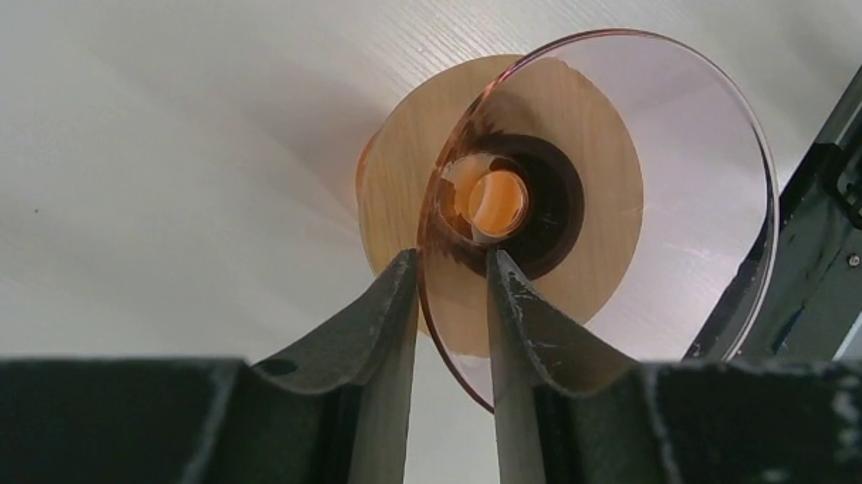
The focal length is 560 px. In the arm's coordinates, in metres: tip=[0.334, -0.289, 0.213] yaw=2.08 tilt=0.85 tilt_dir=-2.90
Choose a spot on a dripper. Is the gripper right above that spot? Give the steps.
Dripper: at (611, 175)
Where the gripper would land: (409, 233)
Offset right in the image ≈ 0.074 m
Offset up in the image ≈ 0.020 m
Image right, in the arm's axes = (cos(yaw), sin(yaw)) = (cos(2.08), sin(2.08)) = (-0.487, 0.873)
Image up, in the arm's axes = (-sin(yaw), cos(yaw)) = (-0.873, -0.487)
Move = offset right × image right + offset up × image up = 0.074 × (-0.487, 0.873) + 0.020 × (-0.873, -0.487) = (-0.053, 0.055) m
Goal = tip + move = (0.334, -0.289) + (-0.053, 0.055) = (0.281, -0.234) m
Distance to move = √((-0.053)² + 0.055²) = 0.076 m
Lined up (within 0.02 m)? 0.076 ≥ 0.02, so no
